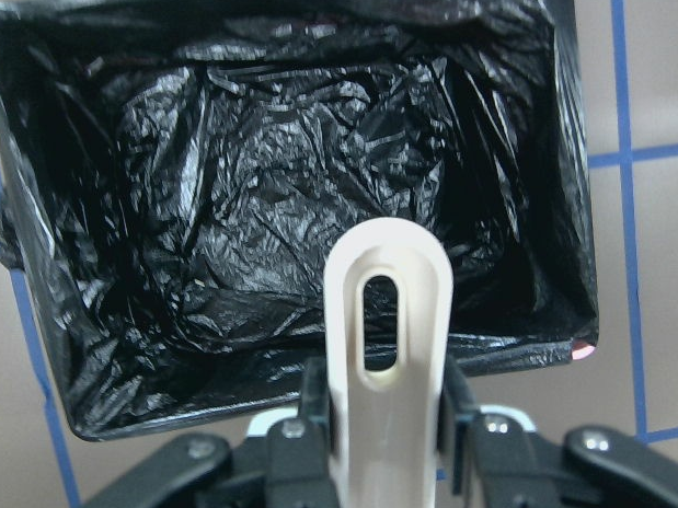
Along the camera's viewing axis, the surface at (x=425, y=215) is 374 mm out.
The z-distance from the camera to the surface at (x=113, y=486) is 91 mm.
The real-world distance between the surface at (x=199, y=253) and the surface at (x=113, y=486) is approximately 293 mm.
The surface at (x=357, y=138) appears at a camera distance of 366 mm.
In the real scene, the surface at (x=601, y=304) and the surface at (x=631, y=159) are separated by 118 mm, point to point.
The surface at (x=199, y=253) has a depth from the camera of 375 mm.
Seen from the camera, the surface at (x=631, y=159) lies further off than the surface at (x=267, y=408) by about 70 mm.
